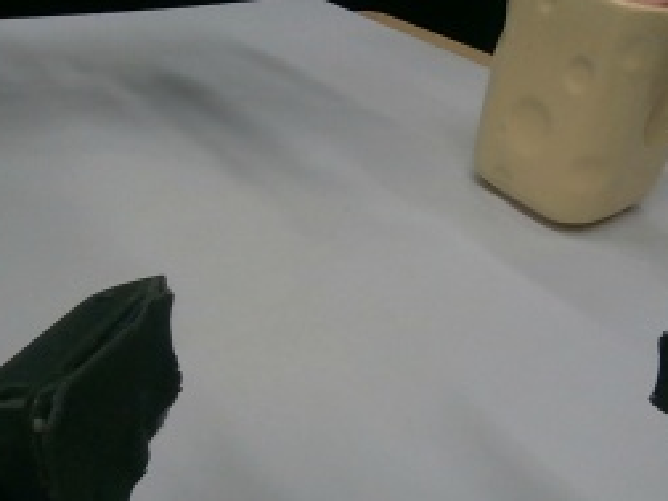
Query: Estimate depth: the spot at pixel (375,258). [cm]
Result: About 26.6 cm from the camera.
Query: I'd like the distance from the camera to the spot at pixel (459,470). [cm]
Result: Approximately 17.5 cm.
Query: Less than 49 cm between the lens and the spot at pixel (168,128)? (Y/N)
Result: Y
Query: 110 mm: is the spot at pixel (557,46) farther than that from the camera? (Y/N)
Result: Y
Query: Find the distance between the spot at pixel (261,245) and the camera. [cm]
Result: I'd estimate 26.7 cm.
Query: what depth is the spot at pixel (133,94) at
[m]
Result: Depth: 0.402 m.
